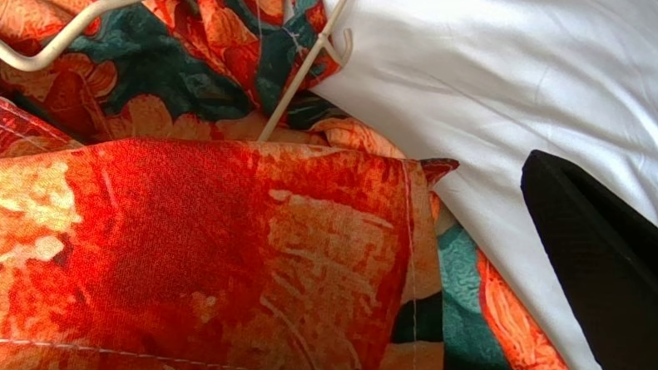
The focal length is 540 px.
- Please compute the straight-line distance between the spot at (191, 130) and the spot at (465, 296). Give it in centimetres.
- Approximately 15.3 centimetres.
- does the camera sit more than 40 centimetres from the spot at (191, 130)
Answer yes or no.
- no
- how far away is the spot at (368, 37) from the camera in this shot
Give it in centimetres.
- About 31.6 centimetres from the camera.
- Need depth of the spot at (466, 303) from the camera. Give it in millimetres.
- The depth is 256 millimetres.
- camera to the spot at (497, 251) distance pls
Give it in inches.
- Looks like 10.9 inches.
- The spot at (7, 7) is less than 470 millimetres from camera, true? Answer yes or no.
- yes
